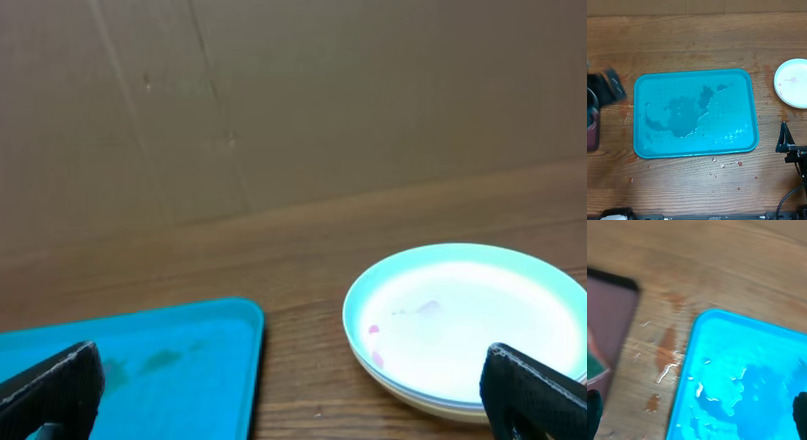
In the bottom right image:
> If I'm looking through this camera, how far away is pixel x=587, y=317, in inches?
14.5 inches.
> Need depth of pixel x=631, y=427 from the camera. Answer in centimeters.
34.4 centimeters.
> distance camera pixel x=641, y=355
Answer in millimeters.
375 millimeters.
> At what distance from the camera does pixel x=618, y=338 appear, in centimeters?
36.9 centimeters.
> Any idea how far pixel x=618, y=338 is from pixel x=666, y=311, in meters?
0.106 meters.
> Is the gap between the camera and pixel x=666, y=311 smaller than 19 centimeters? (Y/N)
N.
